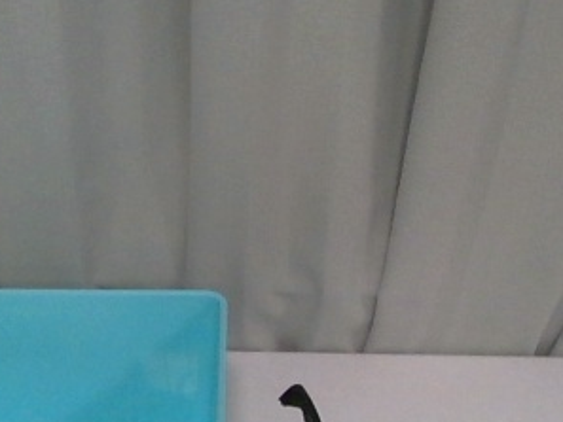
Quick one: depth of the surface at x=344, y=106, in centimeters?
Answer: ~47.4 centimeters
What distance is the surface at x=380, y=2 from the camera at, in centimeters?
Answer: ~45.0 centimeters
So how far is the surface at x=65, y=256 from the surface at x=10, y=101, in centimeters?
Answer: ~11.4 centimeters
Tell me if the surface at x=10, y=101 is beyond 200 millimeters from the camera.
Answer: Yes
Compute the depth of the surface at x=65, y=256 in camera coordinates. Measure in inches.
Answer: ~20.1 inches
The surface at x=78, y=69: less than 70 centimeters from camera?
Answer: Yes
